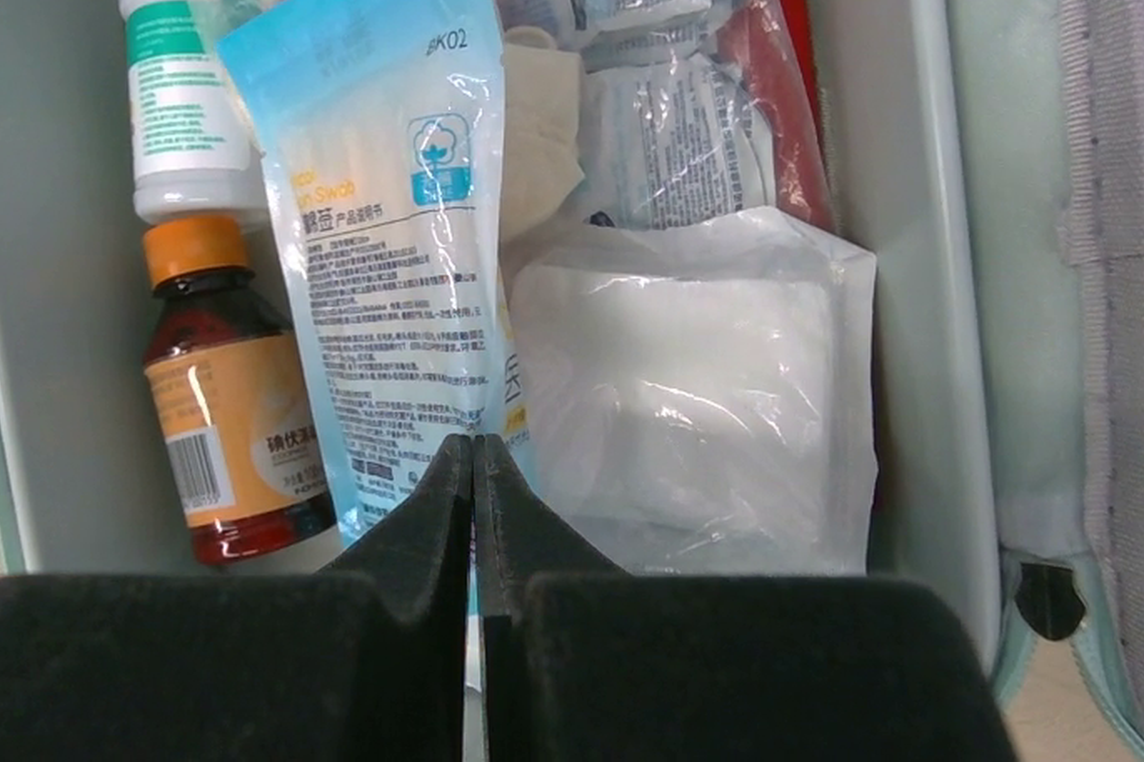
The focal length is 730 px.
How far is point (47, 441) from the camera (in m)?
0.188
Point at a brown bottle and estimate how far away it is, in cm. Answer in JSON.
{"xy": [224, 357], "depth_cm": 20.1}
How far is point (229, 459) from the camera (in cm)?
19.9
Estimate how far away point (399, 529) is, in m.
0.094
